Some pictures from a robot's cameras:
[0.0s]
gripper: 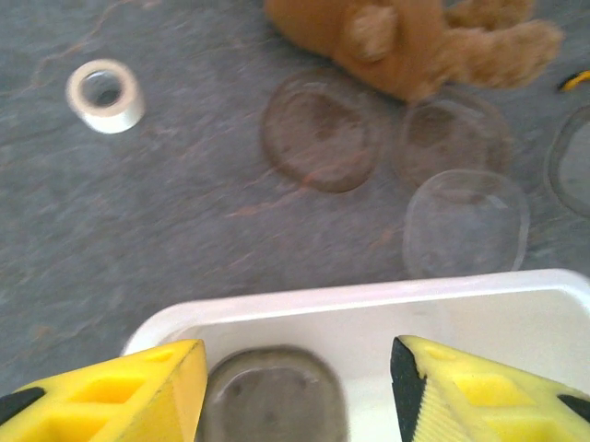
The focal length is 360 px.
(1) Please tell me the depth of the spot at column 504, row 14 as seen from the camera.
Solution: approx. 39.8 cm
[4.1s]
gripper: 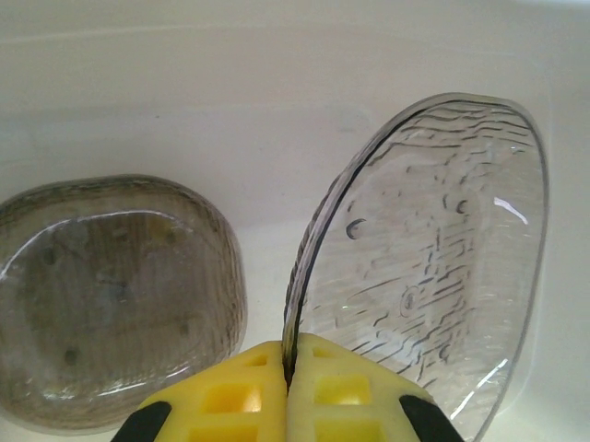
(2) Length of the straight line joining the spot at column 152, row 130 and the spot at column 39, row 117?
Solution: approx. 5.9 cm
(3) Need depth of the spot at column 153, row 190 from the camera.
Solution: approx. 20.8 cm
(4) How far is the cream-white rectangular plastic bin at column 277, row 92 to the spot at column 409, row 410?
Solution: approx. 23.4 cm
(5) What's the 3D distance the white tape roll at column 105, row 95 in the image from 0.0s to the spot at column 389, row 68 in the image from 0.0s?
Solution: approx. 30.3 cm
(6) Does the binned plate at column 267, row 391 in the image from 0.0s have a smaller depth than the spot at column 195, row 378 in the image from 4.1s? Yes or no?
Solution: no
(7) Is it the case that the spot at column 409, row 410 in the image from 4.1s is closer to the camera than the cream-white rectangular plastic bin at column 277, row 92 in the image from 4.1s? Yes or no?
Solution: yes
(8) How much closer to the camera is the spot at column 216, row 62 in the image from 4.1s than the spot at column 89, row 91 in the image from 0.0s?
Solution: 13.9 cm
